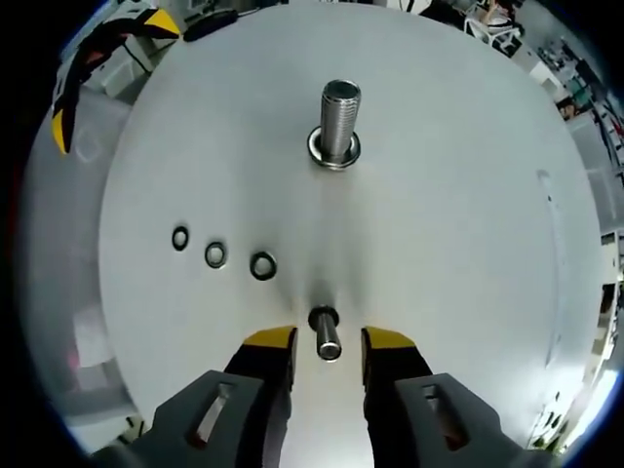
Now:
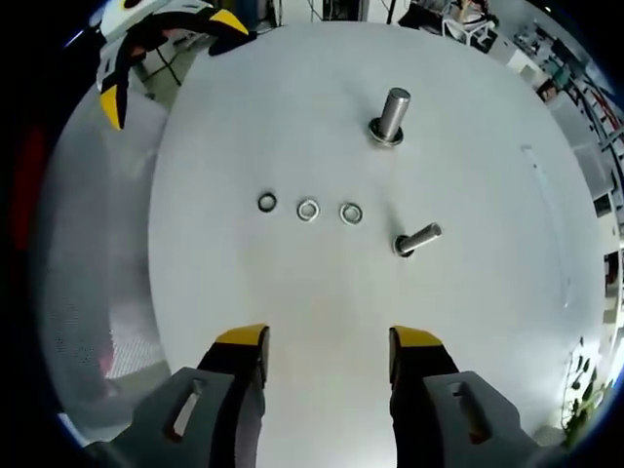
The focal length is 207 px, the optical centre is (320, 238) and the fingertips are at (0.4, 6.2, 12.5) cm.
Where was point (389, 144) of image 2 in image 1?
[337, 167]
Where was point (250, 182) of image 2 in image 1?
[170, 211]
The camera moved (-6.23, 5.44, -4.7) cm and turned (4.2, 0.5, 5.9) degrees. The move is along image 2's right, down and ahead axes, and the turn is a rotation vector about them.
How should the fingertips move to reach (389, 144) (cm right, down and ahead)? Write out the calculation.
Match in image 1: (337, 167)
Lens distortion: too large to triangulate
Estimated depth ≈ 17.9 cm
Right of the camera ≈ 6.7 cm
Down from the camera ≈ -9.1 cm
Offset = (right, down, depth) - fingertips = (6.7, -9.1, 17.9) - (0.4, 6.2, 12.5) = (6.3, -15.3, 5.4) cm
If I closed now, would that point be between the fingertips? no
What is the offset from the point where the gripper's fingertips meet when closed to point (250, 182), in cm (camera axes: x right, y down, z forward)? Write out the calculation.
Match in image 1: (170, 211)
Lens distortion: too large to triangulate
Estimated depth ≈ 18.7 cm
Right of the camera ≈ -6.8 cm
Down from the camera ≈ -5.3 cm
Offset = (right, down, depth) - fingertips = (-6.8, -5.3, 18.7) - (0.4, 6.2, 12.5) = (-7.2, -11.5, 6.2) cm
If I closed now, would that point be between the fingertips? no
